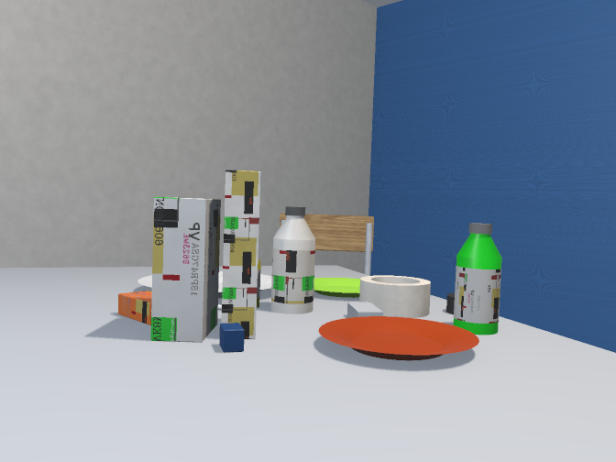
Q: What is the Euclidean distance between the bottle at (478, 282) and the plate at (399, 337)?
A: 132mm.
Q: Find the depth of the bottle at (478, 282).
A: 691mm.
Q: Determine whether pixel (306, 254) or the plate at (399, 337) is closer to the camera.
A: The plate at (399, 337).
Q: Work out which of pixel (388, 319) and pixel (433, 305) is closer to the camera.
A: Pixel (388, 319).
Q: 900mm — is pixel (158, 401) closer than that to the camera?
A: Yes.
